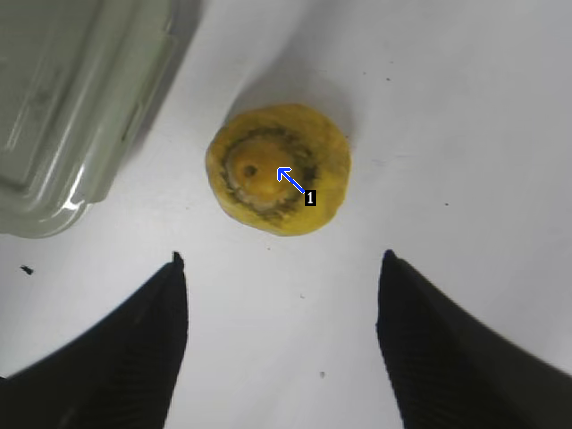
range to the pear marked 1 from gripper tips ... 8cm
